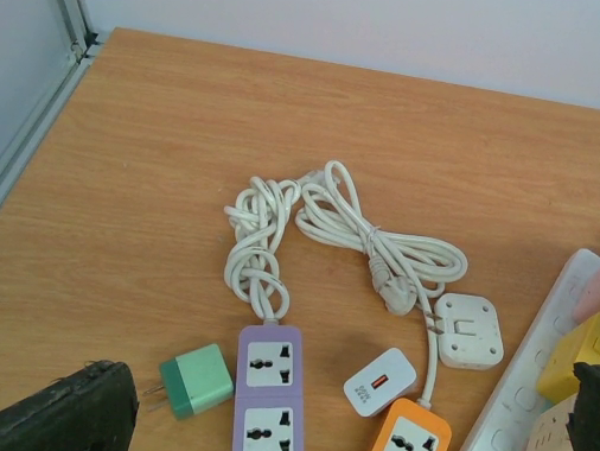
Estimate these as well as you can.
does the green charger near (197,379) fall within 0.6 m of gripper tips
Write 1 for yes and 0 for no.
1
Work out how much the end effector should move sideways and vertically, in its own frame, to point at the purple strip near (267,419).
0.059 m left, 0.192 m down
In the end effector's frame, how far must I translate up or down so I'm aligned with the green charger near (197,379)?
0.176 m down
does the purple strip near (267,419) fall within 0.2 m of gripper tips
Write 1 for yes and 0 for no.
0
